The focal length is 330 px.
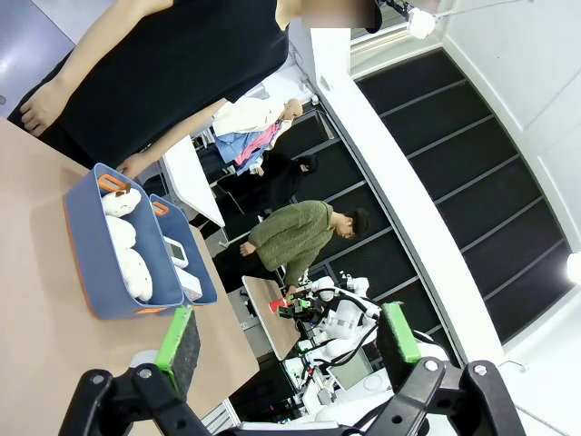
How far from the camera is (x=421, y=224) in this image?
12.086ft

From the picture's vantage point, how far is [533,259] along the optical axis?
340.8 cm

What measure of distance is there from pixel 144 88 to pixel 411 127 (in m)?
3.94

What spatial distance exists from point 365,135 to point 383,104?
0.58 metres

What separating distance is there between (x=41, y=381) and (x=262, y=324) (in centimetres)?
178.2

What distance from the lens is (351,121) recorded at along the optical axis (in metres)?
4.03

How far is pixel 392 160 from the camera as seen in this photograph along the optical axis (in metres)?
3.87

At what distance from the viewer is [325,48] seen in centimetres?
338.4

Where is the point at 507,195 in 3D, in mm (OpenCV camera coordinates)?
(2818, -351, 3609)

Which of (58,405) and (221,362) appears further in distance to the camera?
(221,362)

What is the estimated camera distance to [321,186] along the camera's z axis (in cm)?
407.1

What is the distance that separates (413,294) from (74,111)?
3908 millimetres

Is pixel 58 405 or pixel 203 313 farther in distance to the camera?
pixel 203 313

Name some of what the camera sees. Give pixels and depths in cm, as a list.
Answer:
- basket (205, 273): 84.7 cm

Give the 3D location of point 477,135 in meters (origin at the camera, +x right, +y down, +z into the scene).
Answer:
(2.497, -1.162, 3.809)

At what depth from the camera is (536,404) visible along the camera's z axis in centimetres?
268.3

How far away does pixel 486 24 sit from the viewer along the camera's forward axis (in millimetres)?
2897

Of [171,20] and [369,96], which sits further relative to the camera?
[369,96]
